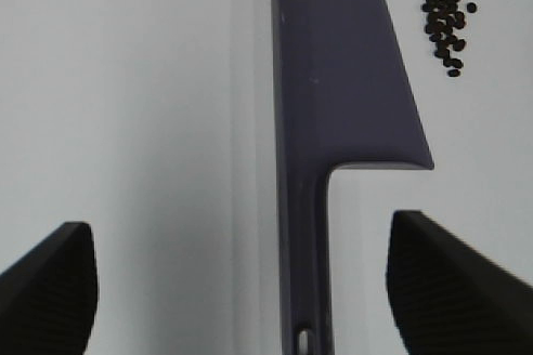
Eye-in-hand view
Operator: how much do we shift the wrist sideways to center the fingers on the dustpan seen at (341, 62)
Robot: Right 8.3 centimeters
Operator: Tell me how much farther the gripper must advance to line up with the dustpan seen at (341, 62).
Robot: 28.4 centimeters
